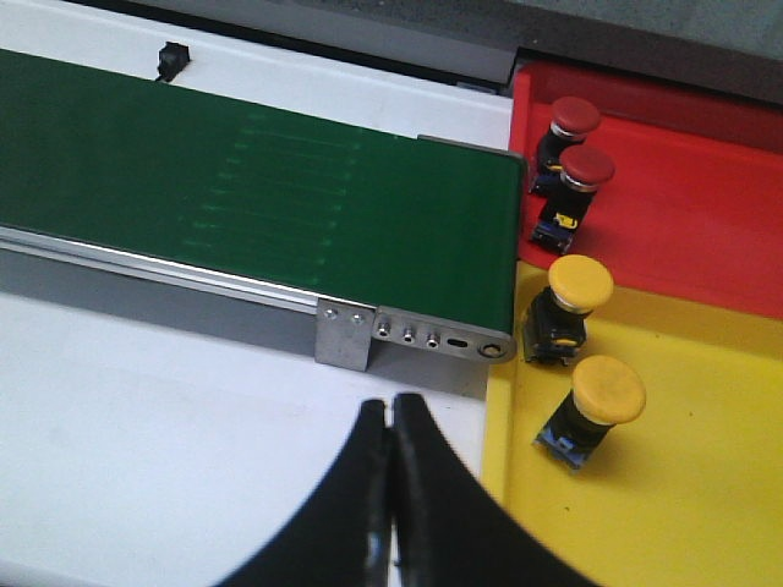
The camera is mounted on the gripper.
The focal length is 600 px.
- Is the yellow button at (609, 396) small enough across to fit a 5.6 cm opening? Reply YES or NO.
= YES.
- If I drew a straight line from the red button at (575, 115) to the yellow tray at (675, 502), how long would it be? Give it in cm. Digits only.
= 26.6
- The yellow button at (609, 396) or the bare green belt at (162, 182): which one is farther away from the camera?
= bare green belt
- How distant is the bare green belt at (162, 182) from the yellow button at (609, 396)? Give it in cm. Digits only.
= 28.2
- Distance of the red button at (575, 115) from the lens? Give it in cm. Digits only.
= 44.3
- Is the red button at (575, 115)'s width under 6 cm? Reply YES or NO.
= YES.
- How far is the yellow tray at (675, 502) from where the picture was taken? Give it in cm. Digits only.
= 35.0
